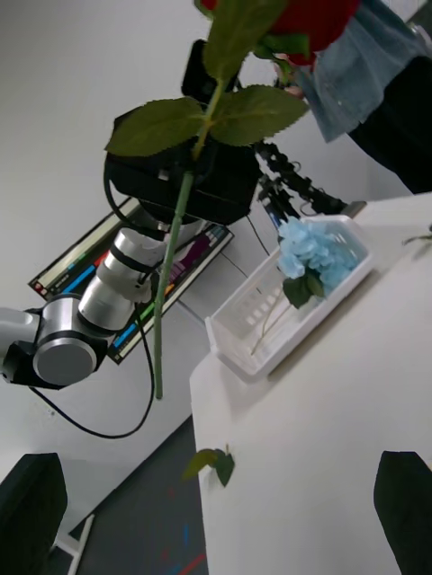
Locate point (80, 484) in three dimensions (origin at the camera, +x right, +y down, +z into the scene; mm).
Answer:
(-1015, 1524, 2718)

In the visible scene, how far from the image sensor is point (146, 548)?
190.2 centimetres

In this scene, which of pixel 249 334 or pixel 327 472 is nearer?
pixel 327 472

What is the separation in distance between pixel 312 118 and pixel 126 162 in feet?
7.853

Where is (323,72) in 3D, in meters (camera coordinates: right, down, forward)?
(0.410, -0.793, 1.280)

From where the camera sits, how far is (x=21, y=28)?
2.032 meters

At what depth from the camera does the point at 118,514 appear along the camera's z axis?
2438mm

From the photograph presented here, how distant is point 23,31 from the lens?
2.037m

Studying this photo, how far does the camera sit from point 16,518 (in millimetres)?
76

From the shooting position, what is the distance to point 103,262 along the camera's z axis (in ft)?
1.577

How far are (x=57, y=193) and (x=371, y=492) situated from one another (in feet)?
7.677

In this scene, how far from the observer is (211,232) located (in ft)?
7.116

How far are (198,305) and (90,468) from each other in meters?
1.552

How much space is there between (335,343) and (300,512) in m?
0.281

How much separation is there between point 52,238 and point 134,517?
187.2 centimetres

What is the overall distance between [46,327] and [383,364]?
1.527 feet

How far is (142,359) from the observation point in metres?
2.540

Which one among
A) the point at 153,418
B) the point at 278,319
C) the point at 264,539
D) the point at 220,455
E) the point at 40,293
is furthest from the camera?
the point at 153,418

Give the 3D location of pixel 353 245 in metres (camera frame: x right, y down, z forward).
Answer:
(0.274, -0.083, 0.683)

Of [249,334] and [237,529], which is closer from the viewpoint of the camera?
[237,529]

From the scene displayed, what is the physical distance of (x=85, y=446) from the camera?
8.707 ft

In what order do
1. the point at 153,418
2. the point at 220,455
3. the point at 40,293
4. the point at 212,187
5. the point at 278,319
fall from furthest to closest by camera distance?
the point at 153,418 → the point at 40,293 → the point at 278,319 → the point at 220,455 → the point at 212,187

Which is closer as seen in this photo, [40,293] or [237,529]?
[237,529]
